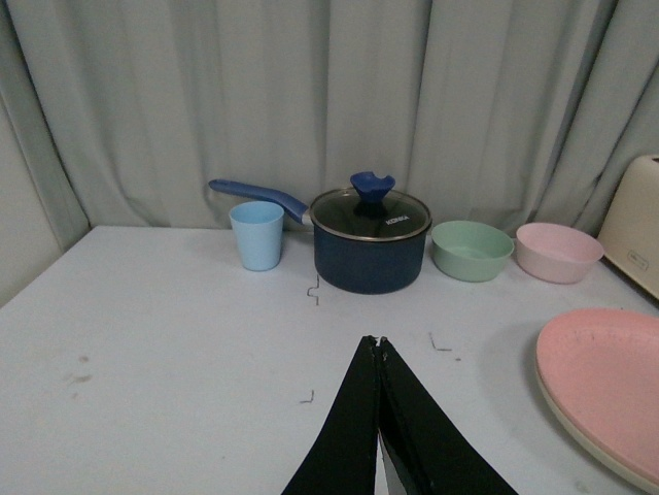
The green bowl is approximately 11.4 centimeters in width.
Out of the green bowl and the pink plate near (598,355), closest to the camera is the pink plate.
